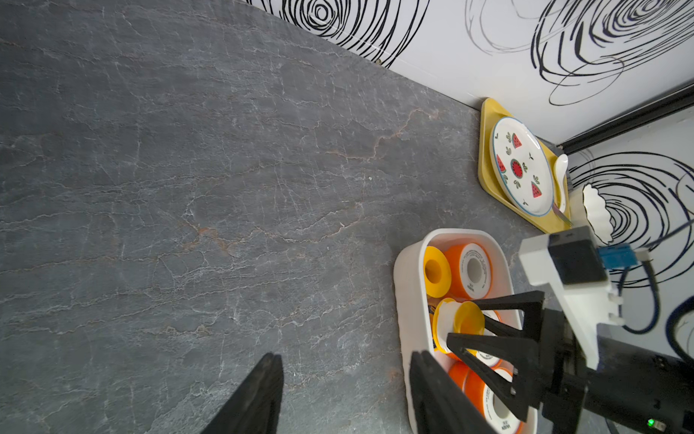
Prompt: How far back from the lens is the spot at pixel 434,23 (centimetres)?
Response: 39.7 cm

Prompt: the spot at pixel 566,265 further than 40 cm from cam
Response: No

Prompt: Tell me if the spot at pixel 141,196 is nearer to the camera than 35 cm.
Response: Yes

